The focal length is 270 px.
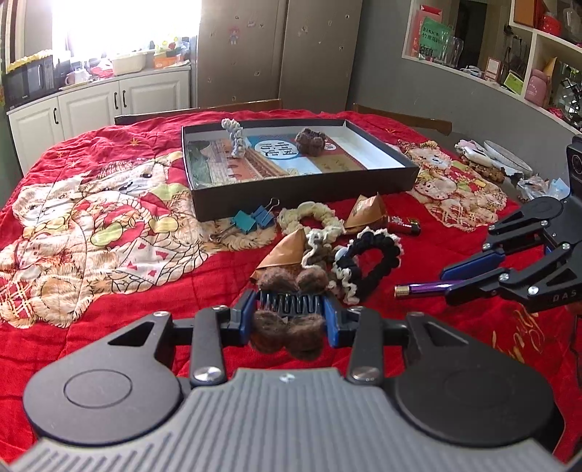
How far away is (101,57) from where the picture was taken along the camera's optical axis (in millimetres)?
1303

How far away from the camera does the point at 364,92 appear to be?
144.9cm

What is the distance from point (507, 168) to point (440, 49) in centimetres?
77.4

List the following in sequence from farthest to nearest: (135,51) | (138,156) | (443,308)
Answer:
(135,51), (138,156), (443,308)

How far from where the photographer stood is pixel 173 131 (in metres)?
0.465

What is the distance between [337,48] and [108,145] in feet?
4.604

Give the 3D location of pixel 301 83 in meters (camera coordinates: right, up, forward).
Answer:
(0.072, 0.826, 1.360)

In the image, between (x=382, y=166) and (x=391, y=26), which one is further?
(x=391, y=26)

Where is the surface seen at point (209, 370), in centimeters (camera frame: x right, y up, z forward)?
(-2.0, -3.6, 6.0)

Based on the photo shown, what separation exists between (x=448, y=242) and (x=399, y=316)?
0.486 feet

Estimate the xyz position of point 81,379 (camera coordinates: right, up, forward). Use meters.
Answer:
(-0.051, -0.036, 0.044)

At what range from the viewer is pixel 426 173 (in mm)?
452

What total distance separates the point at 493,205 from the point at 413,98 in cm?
102.0

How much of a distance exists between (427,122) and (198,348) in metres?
1.105

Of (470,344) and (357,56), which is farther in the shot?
(357,56)

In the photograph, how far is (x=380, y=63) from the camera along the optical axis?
4.170 feet

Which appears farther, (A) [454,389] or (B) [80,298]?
(B) [80,298]

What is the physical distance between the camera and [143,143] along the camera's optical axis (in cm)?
41.8

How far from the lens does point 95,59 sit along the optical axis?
1.254m

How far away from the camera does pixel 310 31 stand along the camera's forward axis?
1.174 meters

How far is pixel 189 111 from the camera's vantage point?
0.652 m

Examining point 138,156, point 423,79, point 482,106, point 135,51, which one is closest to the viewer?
point 138,156

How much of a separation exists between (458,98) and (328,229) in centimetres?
112.5
